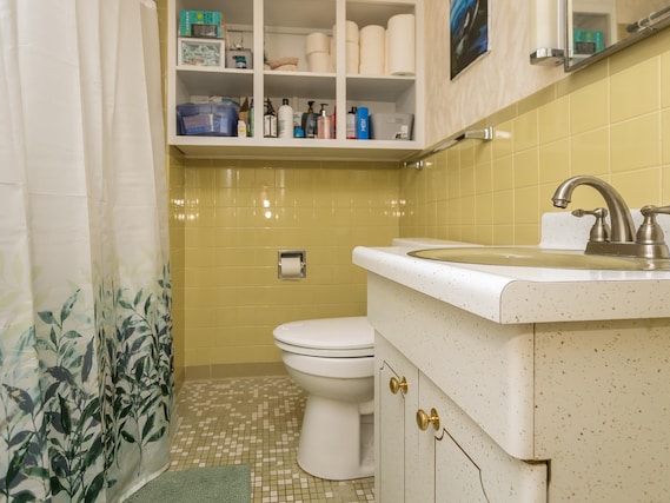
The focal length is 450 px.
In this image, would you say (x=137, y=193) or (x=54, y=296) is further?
(x=137, y=193)

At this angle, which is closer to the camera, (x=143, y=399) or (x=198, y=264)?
(x=143, y=399)

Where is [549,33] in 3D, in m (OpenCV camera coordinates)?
(0.50, -0.51, 1.04)

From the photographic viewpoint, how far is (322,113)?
210cm

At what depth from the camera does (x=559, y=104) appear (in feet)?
3.55

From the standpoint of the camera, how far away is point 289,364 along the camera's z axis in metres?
1.52

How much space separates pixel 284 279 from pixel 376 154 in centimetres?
80

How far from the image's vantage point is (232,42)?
2245mm

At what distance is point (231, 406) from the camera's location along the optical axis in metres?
2.04

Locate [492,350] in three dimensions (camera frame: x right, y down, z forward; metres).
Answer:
(0.17, 0.10, 0.47)

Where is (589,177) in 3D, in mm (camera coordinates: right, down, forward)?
(424, -123, 740)

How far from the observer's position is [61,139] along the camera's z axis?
3.32 ft

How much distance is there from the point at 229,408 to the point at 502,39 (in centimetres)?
179

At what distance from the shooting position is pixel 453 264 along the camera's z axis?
0.61 metres

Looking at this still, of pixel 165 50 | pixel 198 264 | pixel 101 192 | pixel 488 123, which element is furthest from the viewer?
pixel 198 264

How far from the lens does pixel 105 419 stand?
4.21 feet

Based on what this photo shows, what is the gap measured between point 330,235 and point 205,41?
108 centimetres

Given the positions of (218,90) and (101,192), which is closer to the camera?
(101,192)

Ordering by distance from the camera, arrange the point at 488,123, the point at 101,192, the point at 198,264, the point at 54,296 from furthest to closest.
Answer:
1. the point at 198,264
2. the point at 488,123
3. the point at 101,192
4. the point at 54,296

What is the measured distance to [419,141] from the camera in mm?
2057

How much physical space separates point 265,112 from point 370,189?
0.69 m

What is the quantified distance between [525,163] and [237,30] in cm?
166

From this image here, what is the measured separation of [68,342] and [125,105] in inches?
28.1
